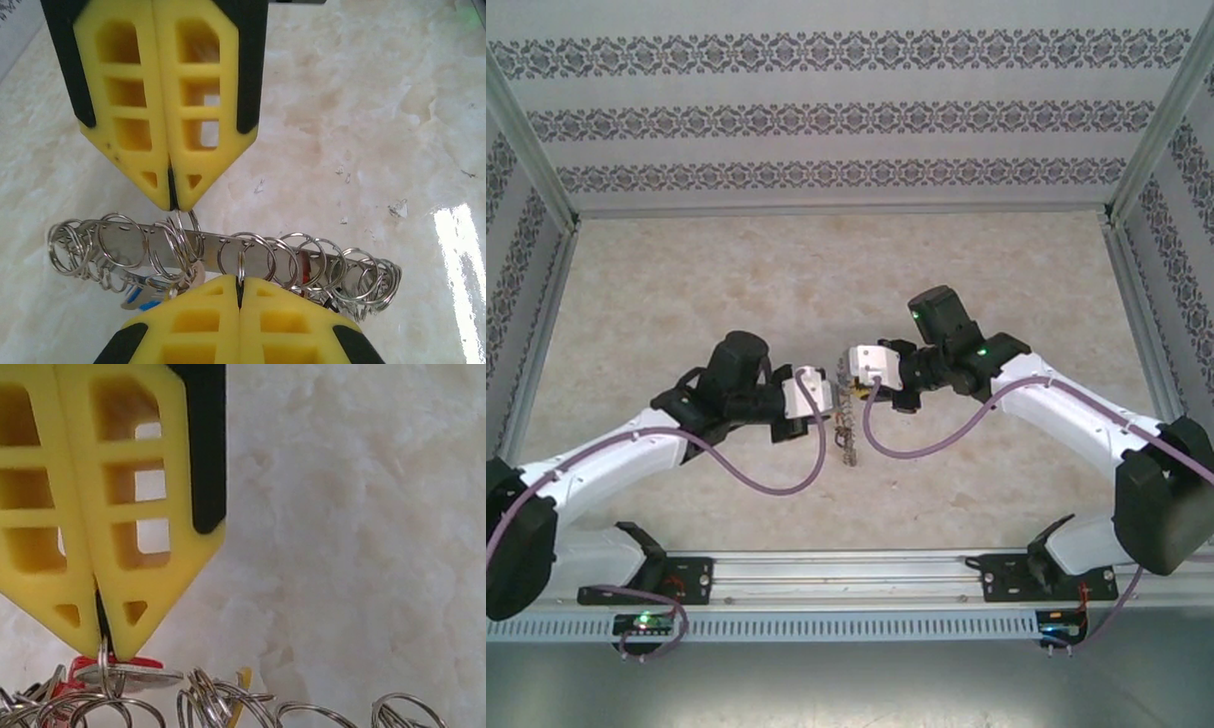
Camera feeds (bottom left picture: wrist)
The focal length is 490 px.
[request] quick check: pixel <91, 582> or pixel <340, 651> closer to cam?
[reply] pixel <91, 582>
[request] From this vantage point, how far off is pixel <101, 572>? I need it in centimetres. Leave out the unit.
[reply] 8.9
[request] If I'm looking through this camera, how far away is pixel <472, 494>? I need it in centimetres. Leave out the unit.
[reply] 37.5
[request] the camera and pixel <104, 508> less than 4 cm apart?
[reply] No.
